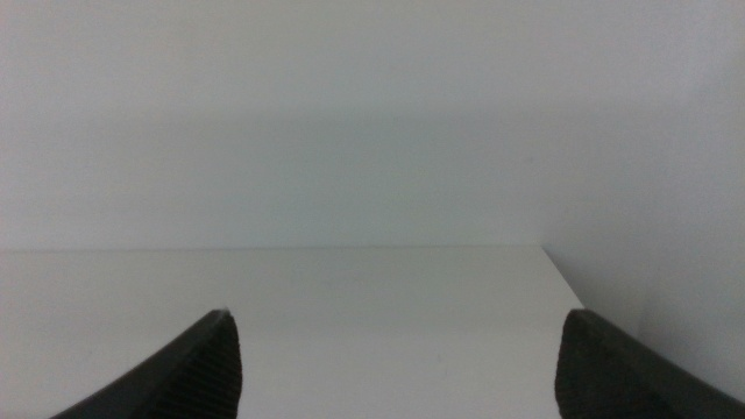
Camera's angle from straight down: 69°
